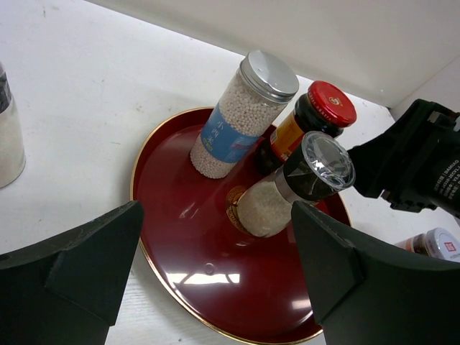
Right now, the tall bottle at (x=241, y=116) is 14.3 cm from the gripper tips.
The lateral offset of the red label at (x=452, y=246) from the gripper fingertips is 29.8 cm to the right.
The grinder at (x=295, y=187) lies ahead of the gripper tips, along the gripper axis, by 7.8 cm.
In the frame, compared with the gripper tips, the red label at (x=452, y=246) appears lower.
